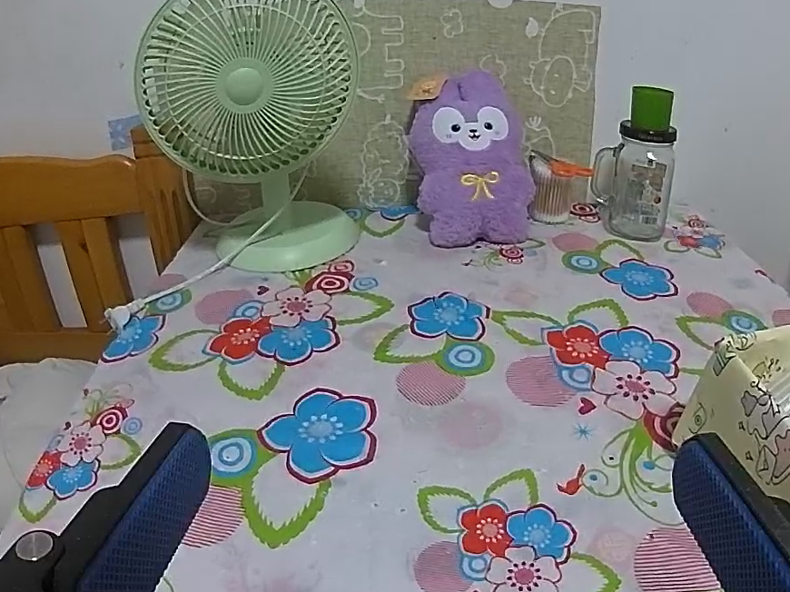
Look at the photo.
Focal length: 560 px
Query: If a cover slid in from the right edge of the image, would the green lid be hidden before or after the green desk fan?
Result: before
Query: For a viewer looking at a mirror reflection of this photo, which item sits on the left-hand side, the purple plush toy or the green desk fan?
Result: the purple plush toy
Query: If the arm picks up the green lid and sets it down on the purple plush toy, is its sideways motion in the image rightward?
Result: no
